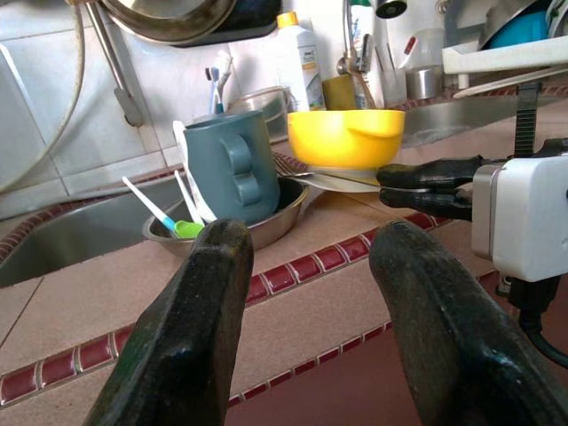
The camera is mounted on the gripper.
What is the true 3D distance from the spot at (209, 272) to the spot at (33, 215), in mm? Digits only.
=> 645
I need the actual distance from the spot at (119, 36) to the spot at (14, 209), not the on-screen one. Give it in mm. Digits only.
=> 364
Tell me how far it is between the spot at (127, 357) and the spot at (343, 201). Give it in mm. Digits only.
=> 284
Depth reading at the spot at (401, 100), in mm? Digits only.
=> 834
